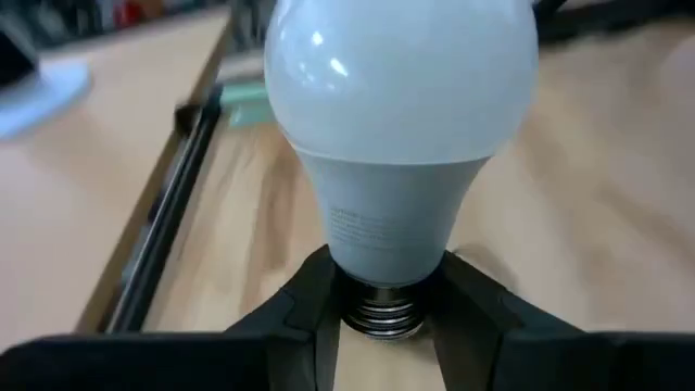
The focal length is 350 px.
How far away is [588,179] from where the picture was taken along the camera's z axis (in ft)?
1.22

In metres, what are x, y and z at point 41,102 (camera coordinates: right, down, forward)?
(-0.663, -0.207, 0.748)

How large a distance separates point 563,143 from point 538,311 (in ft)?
1.36

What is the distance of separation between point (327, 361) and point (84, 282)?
0.46 meters

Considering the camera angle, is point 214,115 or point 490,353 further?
point 214,115

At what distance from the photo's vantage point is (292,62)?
0.06 m

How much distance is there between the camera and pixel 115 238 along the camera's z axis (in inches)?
17.60

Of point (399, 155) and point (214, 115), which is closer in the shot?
point (399, 155)

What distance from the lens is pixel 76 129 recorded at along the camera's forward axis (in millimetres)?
677

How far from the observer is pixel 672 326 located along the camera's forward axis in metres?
0.27

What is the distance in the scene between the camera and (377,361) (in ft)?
0.96

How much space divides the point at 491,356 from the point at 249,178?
0.46 metres

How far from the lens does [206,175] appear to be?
1.655ft

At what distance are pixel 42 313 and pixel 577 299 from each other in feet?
1.79

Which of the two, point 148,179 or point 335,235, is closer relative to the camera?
point 335,235

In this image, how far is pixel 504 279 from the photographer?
1.037 ft

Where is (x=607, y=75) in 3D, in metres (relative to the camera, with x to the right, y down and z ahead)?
(0.354, -0.170, 0.479)

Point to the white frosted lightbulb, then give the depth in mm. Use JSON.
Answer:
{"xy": [400, 109], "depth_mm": 57}
